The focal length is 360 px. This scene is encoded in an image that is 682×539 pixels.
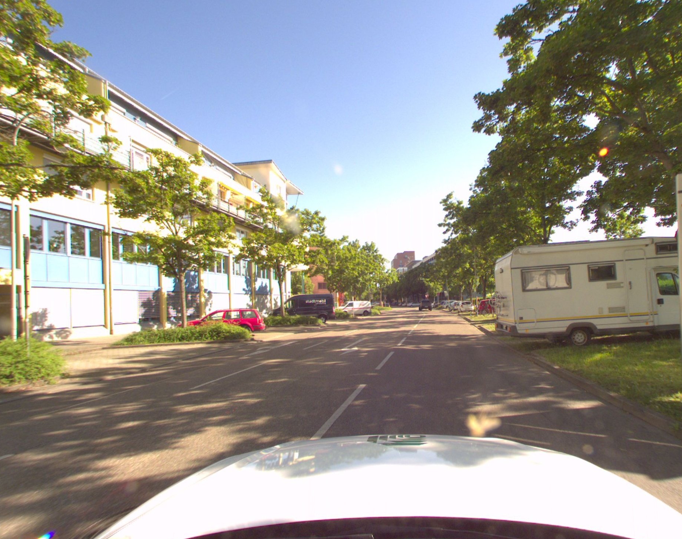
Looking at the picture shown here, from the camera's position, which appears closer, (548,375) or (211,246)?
(548,375)

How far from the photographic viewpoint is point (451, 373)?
7188 millimetres

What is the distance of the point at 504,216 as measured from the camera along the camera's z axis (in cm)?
1373

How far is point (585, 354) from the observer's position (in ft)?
24.9

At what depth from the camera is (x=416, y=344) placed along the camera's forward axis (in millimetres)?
12636

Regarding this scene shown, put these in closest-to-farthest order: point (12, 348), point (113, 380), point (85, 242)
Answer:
point (12, 348), point (113, 380), point (85, 242)

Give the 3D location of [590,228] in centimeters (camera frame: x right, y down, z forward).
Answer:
(1260, -209, 1667)

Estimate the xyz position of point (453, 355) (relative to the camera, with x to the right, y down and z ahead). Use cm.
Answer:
(320, 240, 964)

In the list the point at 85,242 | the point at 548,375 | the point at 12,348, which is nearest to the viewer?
the point at 548,375

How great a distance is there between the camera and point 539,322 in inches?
362

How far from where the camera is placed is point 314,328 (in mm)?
25777

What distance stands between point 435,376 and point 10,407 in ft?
25.8

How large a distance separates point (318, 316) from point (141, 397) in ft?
74.3

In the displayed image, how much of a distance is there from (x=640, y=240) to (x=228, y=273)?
100.0ft

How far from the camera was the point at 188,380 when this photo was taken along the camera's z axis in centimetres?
851

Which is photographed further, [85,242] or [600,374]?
[85,242]

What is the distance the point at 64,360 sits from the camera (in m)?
10.00

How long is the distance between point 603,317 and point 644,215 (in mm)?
9632

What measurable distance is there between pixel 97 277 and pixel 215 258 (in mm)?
8095

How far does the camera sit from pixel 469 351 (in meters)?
10.3

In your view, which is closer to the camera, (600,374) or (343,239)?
(600,374)

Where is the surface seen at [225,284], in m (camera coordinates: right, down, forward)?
(-9.74, 1.39, 32.93)

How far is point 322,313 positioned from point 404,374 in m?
22.5
